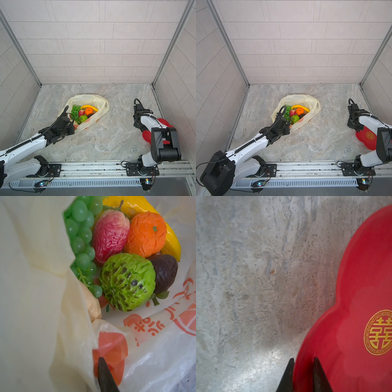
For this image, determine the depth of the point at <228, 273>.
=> About 106 millimetres.
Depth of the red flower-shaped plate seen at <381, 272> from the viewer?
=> About 126 millimetres.
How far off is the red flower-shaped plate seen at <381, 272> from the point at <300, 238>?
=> About 104 millimetres.
